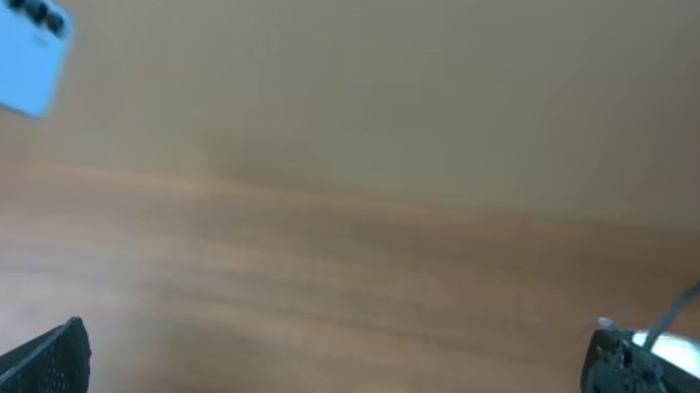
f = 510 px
Which is nearer in depth, the point at (673,136) or the point at (403,321)?
=> the point at (403,321)
Please verify whether the lens is less than 32cm from the point at (275,26). Write 1 for yes and 0 for no.
=> 0
What depth does the camera see the point at (602,44) at? (Unit: cm)
=> ~52.7cm
The point at (67,289) and the point at (602,44): distance? (Unit: cm)
=> ~60.6cm
